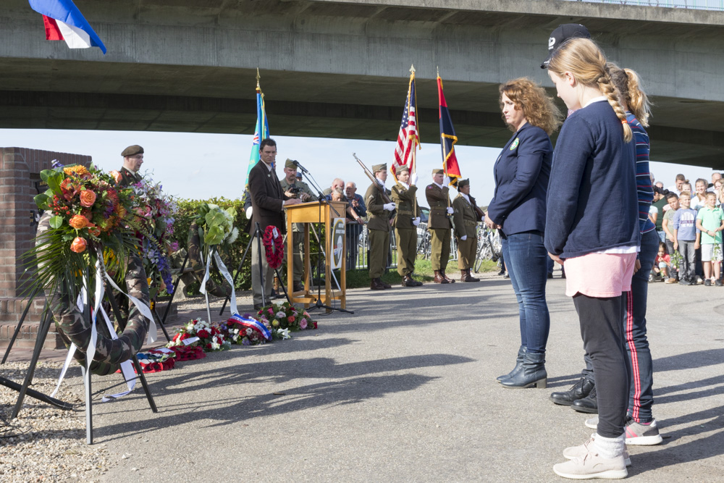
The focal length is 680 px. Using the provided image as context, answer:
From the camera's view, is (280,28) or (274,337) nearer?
(274,337)

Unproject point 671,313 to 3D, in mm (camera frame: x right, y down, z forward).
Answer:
(4237, 981, 9305)

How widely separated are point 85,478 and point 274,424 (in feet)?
3.95

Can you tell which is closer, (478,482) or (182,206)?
(478,482)

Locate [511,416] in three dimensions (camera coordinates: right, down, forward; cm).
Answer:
(96, 112, 437)

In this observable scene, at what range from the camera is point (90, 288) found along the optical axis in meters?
4.30

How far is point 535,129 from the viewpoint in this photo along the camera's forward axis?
498 cm

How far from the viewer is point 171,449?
3.87m

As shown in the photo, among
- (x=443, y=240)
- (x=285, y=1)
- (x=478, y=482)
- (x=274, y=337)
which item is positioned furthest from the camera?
(x=285, y=1)

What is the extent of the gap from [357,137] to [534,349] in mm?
24452

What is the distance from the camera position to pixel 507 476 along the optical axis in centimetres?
336

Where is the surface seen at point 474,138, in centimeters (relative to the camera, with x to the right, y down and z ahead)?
(490, -447, 2956)

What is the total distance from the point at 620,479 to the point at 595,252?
1.11 m

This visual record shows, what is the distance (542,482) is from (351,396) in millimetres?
1903

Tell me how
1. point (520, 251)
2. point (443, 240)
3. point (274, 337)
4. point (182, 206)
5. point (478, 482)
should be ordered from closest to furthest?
point (478, 482) → point (520, 251) → point (274, 337) → point (182, 206) → point (443, 240)

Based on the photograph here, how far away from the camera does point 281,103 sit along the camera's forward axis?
24.4 meters

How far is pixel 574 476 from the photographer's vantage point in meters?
3.29

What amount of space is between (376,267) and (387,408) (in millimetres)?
8415

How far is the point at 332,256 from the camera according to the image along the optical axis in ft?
30.9

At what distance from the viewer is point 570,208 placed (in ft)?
11.0

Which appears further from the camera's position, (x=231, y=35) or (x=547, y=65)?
(x=231, y=35)

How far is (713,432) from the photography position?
3.99 m

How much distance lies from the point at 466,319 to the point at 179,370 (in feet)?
13.2
